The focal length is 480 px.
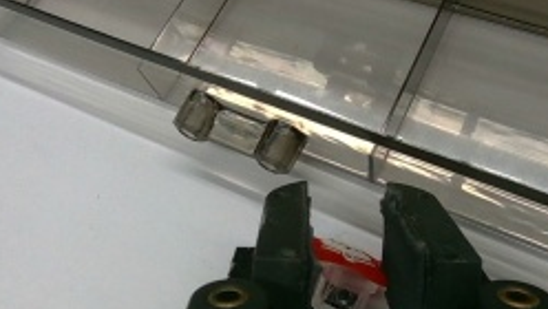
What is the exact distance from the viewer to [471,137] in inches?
5.20

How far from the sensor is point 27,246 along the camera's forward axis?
0.143m

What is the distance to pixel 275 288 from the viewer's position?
0.068 metres

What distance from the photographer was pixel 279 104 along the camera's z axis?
0.114m

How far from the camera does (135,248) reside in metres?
0.136

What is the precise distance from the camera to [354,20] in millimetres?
158

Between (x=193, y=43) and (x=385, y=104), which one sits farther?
(x=193, y=43)

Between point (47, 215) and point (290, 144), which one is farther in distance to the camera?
point (47, 215)

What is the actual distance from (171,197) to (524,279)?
98 millimetres

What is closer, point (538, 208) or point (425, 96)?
point (538, 208)

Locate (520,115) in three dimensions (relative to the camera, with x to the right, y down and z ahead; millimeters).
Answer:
(70, -11, 132)

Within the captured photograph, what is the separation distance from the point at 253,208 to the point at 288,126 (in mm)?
28

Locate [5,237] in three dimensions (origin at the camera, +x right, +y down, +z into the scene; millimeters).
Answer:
(-79, 25, 145)

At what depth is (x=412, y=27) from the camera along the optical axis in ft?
0.500

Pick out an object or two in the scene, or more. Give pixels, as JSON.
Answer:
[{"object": "drawer wall", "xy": [522, 204]}]

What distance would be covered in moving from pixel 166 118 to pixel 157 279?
0.051 m

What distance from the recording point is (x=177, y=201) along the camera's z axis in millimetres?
140

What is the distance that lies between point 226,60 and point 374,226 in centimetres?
7.3
